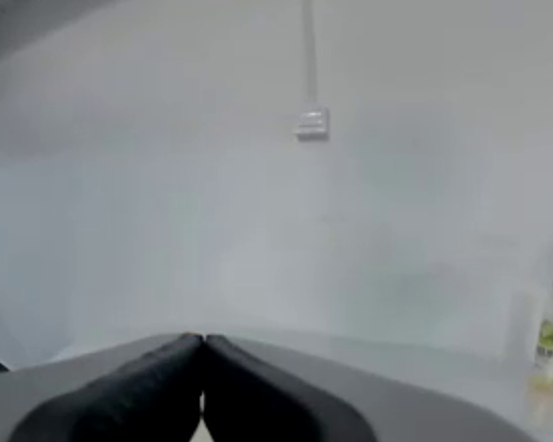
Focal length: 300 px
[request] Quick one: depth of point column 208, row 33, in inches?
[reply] I'd estimate 38 inches.
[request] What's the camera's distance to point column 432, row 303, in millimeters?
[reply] Roughly 777 millimeters from the viewpoint.
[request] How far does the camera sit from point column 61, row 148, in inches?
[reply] 45 inches from the camera.
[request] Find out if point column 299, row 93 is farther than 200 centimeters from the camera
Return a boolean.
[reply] False
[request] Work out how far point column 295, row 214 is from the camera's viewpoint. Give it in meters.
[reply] Somewhere near 0.87 meters.
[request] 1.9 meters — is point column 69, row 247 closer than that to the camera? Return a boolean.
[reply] True
